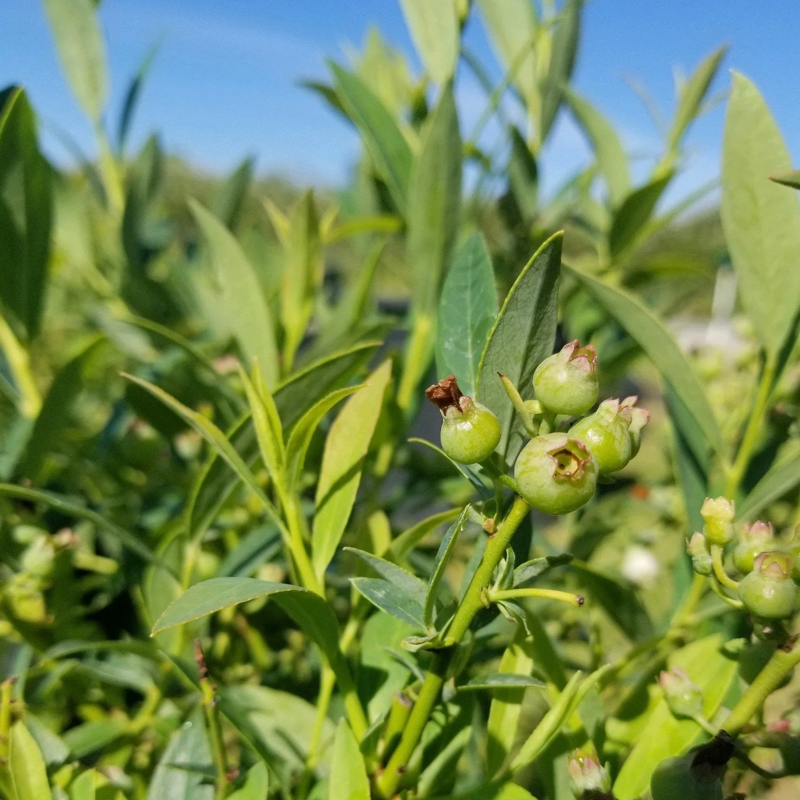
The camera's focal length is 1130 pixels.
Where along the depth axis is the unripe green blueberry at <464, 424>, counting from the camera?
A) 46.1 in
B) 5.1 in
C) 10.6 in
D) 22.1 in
B) 5.1 in
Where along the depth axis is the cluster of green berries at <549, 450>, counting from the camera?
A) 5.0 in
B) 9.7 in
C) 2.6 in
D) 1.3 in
A) 5.0 in
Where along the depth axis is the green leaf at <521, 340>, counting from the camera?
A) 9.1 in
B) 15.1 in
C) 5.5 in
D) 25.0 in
C) 5.5 in
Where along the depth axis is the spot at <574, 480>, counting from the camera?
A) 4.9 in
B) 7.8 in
A) 4.9 in
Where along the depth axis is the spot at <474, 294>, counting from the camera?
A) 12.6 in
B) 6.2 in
B) 6.2 in
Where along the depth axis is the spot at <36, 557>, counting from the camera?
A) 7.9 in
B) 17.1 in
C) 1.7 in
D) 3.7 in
A) 7.9 in
